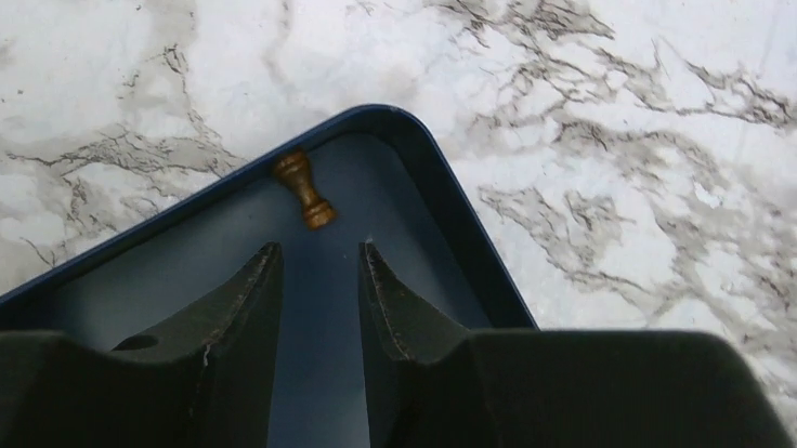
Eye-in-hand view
Relative to the gripper, the tray at pixel (141, 275) is on the left.
